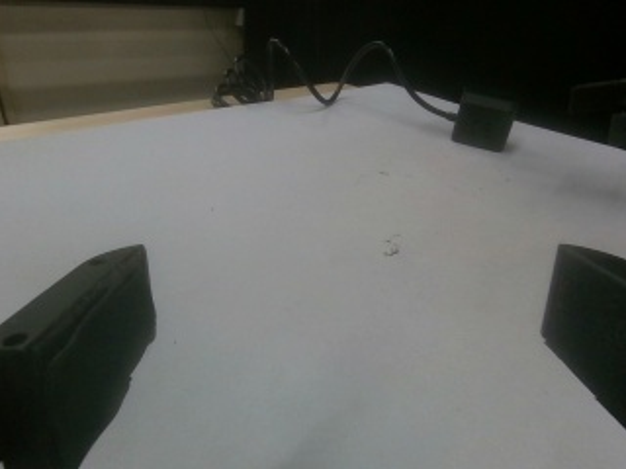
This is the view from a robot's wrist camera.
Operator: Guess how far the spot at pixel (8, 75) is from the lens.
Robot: 121.8 centimetres
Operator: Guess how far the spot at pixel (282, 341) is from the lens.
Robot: 20.2 centimetres
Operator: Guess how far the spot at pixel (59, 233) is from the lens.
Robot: 25.3 centimetres
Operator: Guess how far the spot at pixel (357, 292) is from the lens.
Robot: 23.9 centimetres
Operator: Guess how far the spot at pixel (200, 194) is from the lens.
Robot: 31.6 centimetres
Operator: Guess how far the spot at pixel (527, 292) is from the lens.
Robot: 25.8 centimetres
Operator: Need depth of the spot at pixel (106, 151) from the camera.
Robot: 35.9 centimetres
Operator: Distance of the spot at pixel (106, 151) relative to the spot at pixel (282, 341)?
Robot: 25.7 centimetres
